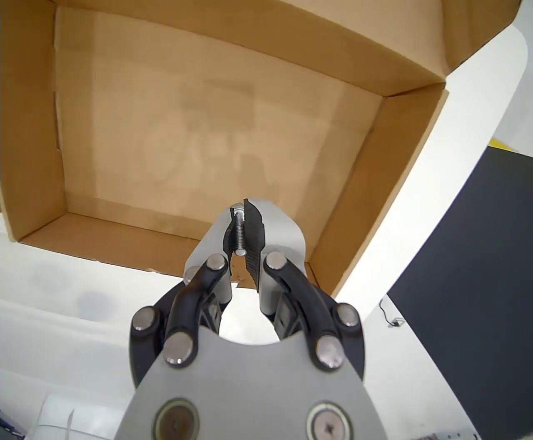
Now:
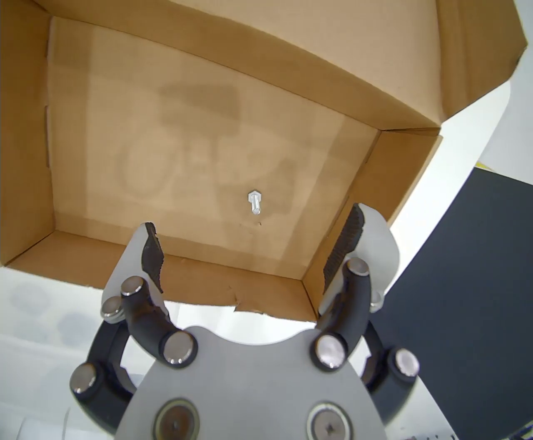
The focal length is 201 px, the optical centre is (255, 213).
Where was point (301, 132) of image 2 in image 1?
[300, 103]
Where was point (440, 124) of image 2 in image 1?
[445, 78]
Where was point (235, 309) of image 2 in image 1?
[238, 285]
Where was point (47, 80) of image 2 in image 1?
[56, 66]
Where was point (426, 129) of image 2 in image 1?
[431, 86]
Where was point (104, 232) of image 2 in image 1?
[113, 213]
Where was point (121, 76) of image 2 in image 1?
[122, 57]
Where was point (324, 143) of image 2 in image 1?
[325, 114]
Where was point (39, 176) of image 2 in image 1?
[51, 158]
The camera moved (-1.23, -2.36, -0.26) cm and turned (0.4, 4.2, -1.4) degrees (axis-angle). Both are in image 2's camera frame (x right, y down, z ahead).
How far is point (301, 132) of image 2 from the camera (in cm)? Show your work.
In image 1: (300, 103)
Lens distortion: small
With the camera's turn undone = (300, 103) rotated by (-0.4, -4.2, 1.4) degrees = (287, 107)
Parallax in y = 107 - 132 = -25 px
Pixels from centre = 107 - 213 = -106 px
Depth = (focal length · move down - pixels from centre · move ahead) / parallax = (201 · (-2.36) - (-106) · (-0.26)) / (-25) = (-474.36 - 27.56) / (-25) = -501.92 / (-25) = 20.1 cm
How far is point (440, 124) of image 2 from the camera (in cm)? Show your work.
In image 1: (445, 78)
Lens distortion: too large to triangulate
Depth ≈ 13.4 cm
